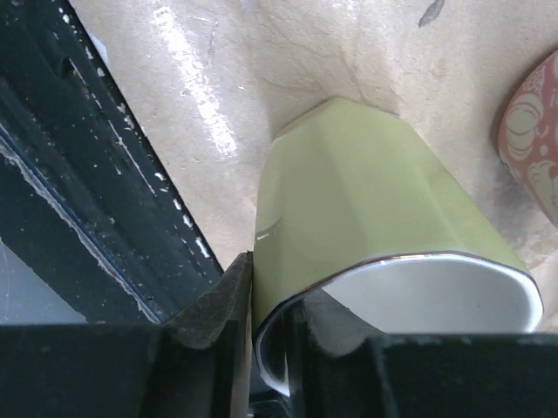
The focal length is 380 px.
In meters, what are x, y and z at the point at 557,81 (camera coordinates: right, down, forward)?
(0.113, -0.052, 0.155)

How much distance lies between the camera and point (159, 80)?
6.71 inches

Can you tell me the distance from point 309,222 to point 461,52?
11.4 centimetres

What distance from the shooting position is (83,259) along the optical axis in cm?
23.2

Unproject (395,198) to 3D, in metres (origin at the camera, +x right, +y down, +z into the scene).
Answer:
(0.035, -0.003, 0.115)

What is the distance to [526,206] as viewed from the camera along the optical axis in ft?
0.750

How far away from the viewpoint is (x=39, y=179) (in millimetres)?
194

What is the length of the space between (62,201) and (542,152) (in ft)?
0.766

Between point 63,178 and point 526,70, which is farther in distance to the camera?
point 63,178

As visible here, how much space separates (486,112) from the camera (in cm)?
18.7

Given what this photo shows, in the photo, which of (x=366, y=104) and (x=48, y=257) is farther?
(x=48, y=257)

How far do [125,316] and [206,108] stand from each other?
0.174 metres

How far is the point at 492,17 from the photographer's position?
6.27 inches

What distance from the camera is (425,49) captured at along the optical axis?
167 millimetres

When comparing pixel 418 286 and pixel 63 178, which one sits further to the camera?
pixel 63 178

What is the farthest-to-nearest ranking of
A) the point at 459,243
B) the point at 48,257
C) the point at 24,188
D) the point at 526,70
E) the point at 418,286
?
the point at 48,257, the point at 24,188, the point at 526,70, the point at 418,286, the point at 459,243

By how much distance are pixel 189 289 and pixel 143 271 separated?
0.035 meters

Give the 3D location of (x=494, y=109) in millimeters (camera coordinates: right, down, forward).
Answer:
(105, -49, 186)

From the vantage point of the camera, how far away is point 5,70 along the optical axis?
0.528 ft

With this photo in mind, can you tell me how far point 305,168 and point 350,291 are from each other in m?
0.055

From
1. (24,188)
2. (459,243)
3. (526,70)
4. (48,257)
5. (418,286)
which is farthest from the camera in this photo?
(48,257)

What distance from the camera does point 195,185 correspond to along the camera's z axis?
0.209m

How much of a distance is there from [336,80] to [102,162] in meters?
0.124
